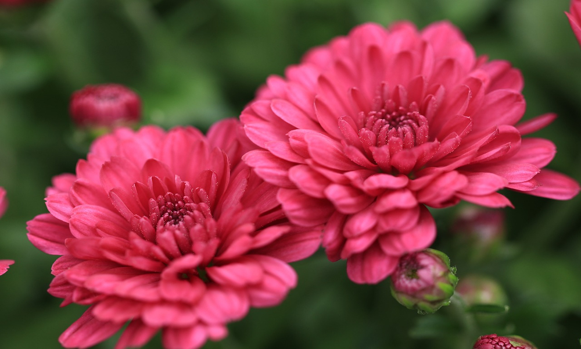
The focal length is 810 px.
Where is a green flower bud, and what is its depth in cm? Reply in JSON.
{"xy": [424, 281], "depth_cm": 12.4}
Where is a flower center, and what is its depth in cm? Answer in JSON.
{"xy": [397, 124], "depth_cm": 13.6}
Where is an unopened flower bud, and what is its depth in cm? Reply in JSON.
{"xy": [104, 106], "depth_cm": 16.7}
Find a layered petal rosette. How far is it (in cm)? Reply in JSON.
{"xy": [394, 141], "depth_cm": 12.7}
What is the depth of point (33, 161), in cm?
21.1
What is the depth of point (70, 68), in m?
0.212
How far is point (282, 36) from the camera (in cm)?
22.0
